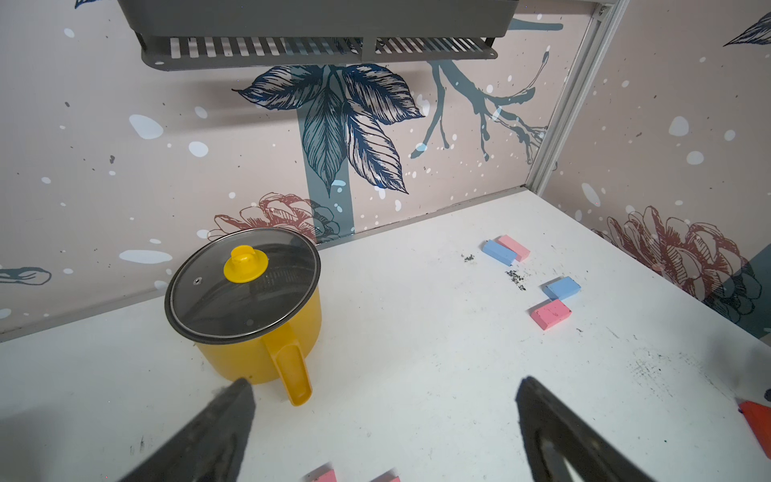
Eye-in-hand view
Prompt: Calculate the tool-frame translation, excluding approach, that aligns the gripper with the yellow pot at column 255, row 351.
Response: 13.9 cm left and 14.8 cm down.

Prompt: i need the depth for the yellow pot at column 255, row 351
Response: 29.2 cm.

